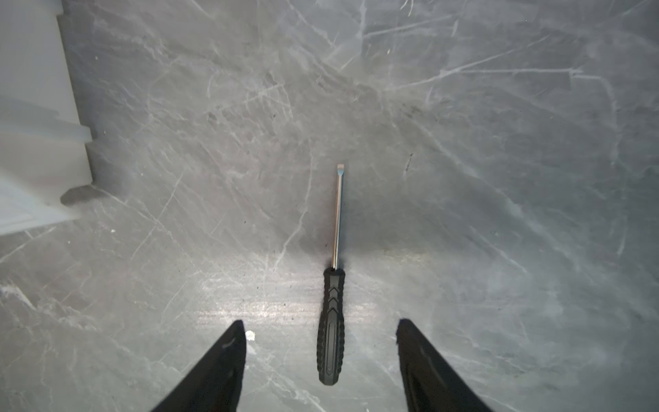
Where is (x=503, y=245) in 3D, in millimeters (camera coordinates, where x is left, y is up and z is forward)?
(-132, -31, 169)

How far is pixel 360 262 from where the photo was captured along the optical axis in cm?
17.4

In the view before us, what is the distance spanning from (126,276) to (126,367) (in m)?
0.068

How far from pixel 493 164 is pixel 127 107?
0.907 feet

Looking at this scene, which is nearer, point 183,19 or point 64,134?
point 64,134

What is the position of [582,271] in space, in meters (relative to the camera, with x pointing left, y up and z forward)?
(-0.188, -0.048, 0.167)

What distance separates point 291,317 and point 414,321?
0.305 feet

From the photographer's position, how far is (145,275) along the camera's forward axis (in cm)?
18.0

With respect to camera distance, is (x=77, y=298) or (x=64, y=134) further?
(x=77, y=298)

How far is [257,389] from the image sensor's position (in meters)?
0.180

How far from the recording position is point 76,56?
175 mm

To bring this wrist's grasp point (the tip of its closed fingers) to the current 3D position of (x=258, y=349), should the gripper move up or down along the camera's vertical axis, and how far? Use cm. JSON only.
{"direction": "down", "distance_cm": 5.8}

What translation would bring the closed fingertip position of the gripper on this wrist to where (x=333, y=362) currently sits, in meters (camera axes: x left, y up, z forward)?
(-0.008, -0.058, 0.070)

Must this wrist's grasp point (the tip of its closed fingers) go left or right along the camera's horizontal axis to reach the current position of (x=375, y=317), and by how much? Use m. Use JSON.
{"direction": "right", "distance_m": 0.040}

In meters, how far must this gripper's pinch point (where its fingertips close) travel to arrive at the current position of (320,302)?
0.086

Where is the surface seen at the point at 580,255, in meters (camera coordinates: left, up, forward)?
(-0.186, -0.038, 0.167)

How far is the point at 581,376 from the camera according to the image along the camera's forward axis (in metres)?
0.169

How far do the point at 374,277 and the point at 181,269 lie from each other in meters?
0.149

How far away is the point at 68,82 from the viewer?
17.2 cm

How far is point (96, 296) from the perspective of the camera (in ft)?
0.597

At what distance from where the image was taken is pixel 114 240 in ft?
0.590

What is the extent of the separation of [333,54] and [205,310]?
0.207 metres

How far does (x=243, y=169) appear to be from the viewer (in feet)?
0.575

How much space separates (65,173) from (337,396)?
246 millimetres
